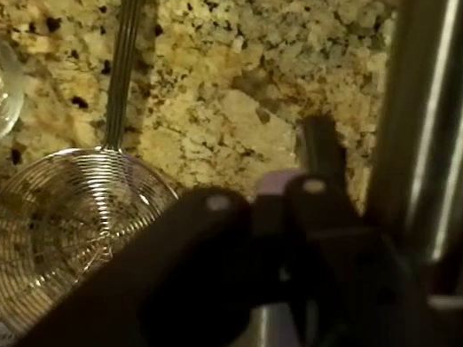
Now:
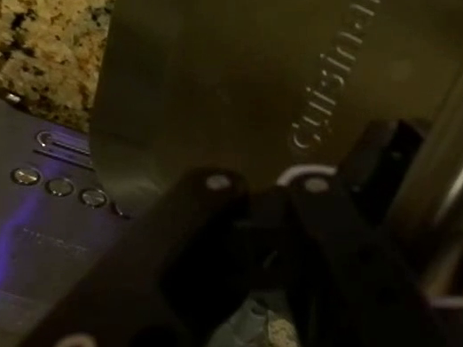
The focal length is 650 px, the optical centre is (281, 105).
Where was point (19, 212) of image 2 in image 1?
out of view
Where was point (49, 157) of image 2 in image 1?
out of view
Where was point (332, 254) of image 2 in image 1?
on the gripper
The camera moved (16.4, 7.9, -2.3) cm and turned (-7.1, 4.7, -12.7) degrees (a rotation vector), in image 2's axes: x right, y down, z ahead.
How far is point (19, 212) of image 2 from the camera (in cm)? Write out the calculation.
Same point in image 1: out of view, so can't triangulate
Estimated depth ≈ 41.8 cm
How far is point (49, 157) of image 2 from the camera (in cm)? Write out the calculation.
Same point in image 1: out of view, so can't triangulate
Estimated depth ≈ 46.7 cm
